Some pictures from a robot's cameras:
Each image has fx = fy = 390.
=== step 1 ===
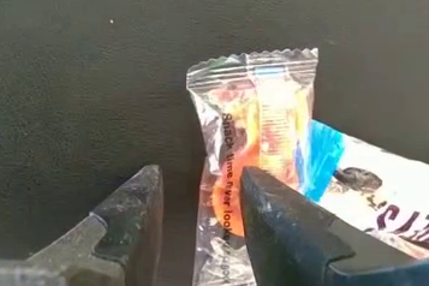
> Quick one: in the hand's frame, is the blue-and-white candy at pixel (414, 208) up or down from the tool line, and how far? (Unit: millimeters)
15 down
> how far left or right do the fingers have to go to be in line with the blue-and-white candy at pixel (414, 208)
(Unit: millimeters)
69 right
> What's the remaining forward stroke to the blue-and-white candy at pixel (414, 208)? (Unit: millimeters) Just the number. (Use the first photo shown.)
12
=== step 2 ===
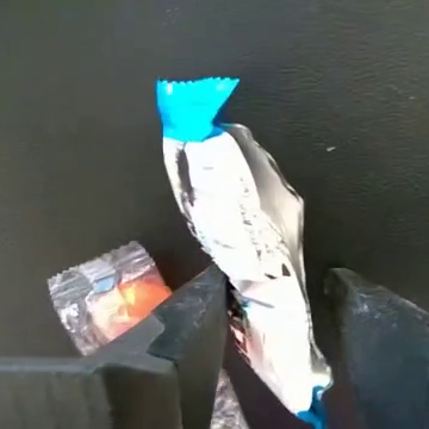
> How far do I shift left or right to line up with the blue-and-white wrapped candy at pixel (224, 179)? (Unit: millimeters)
16 left
